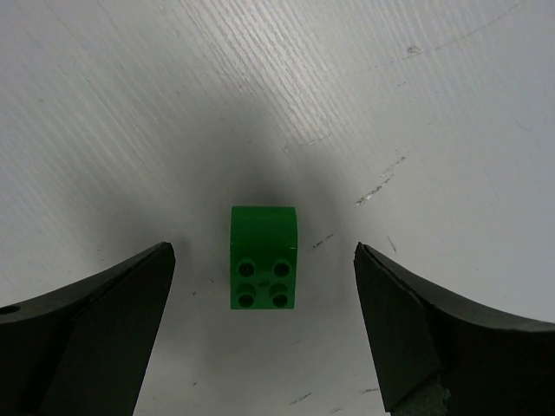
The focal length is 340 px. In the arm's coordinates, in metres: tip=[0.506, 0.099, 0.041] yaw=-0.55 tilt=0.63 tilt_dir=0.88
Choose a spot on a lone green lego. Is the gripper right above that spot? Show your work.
Lone green lego: pixel (264, 257)
Going straight down, the gripper lands at: (262, 245)
Gap right in the image ≈ 0.000 m
Gap up in the image ≈ -0.006 m
Image right, in the arm's axes = (cos(yaw), sin(yaw)) = (cos(-0.55), sin(-0.55)) = (0.853, -0.523)
Image up, in the arm's axes = (-sin(yaw), cos(yaw)) = (0.523, 0.853)
Move = gap right × image right + gap up × image up = 0.000 × (0.853, -0.523) + (-0.006) × (0.523, 0.853) = (-0.003, -0.005) m
Goal = tip + move = (0.506, 0.099) + (-0.003, -0.005) = (0.503, 0.094) m
Length of the move = √((-0.003)² + (-0.005)²) = 0.006 m
Lined up (within 0.02 m)? 0.006 < 0.02, so yes
